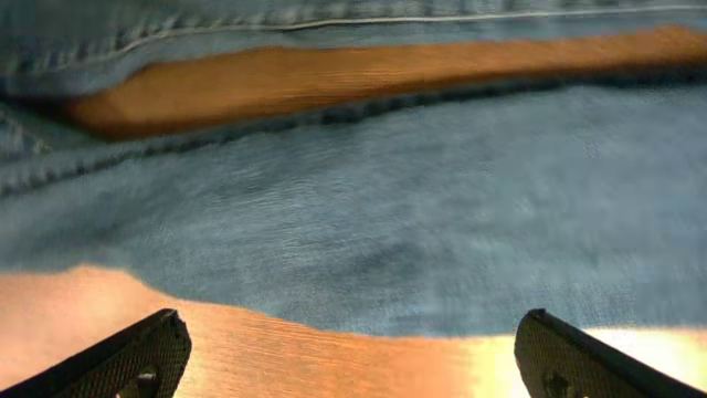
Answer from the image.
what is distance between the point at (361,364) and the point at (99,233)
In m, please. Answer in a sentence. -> The vector from the point at (361,364) to the point at (99,233) has a length of 0.222 m.
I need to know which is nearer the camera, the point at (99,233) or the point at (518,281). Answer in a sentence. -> Looking at the point at (99,233) and the point at (518,281), the camera sits closer to the point at (518,281).
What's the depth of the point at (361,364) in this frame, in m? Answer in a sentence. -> Looking through the camera, the point at (361,364) is about 0.252 m away.
